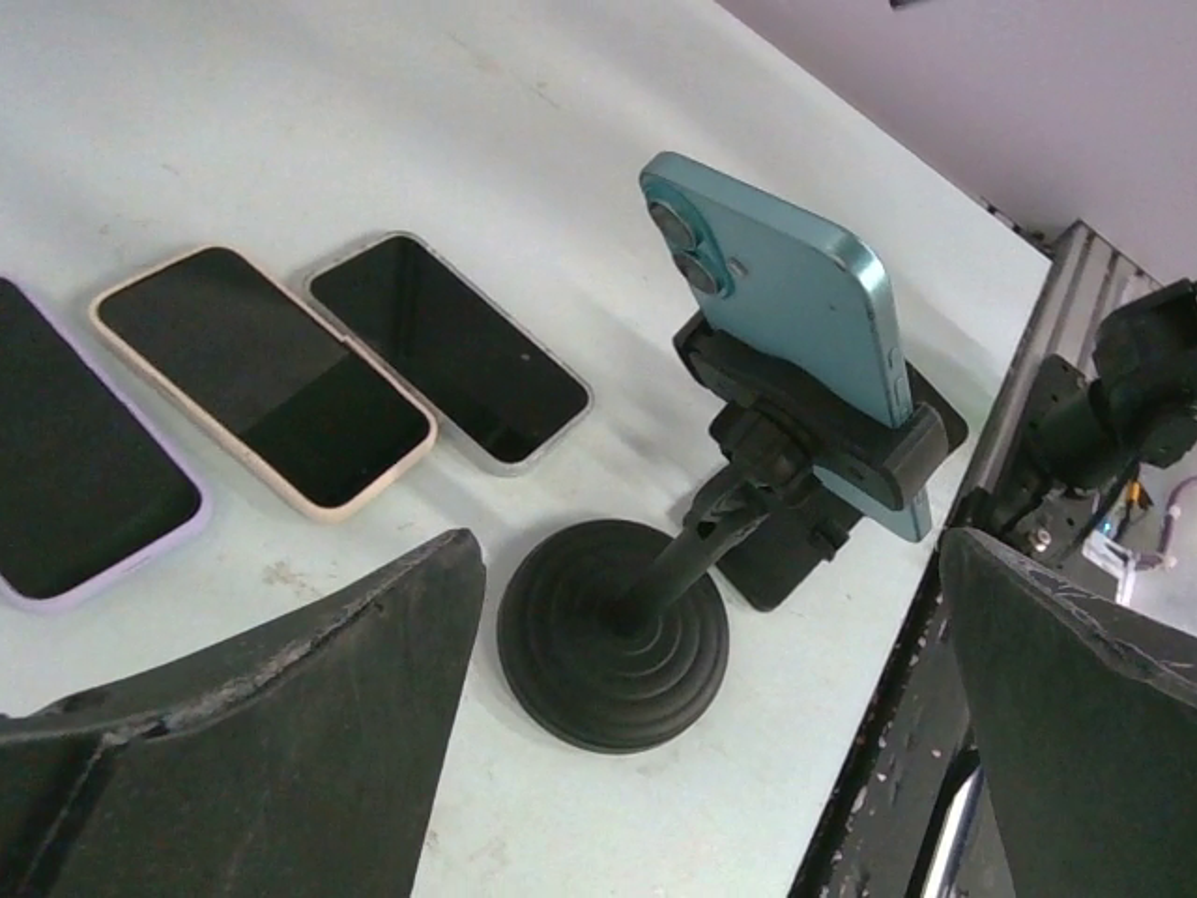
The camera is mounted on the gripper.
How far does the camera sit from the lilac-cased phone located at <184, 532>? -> approximately 0.331 metres
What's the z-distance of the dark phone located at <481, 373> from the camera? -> approximately 0.422 metres
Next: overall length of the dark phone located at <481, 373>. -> approximately 0.143 metres
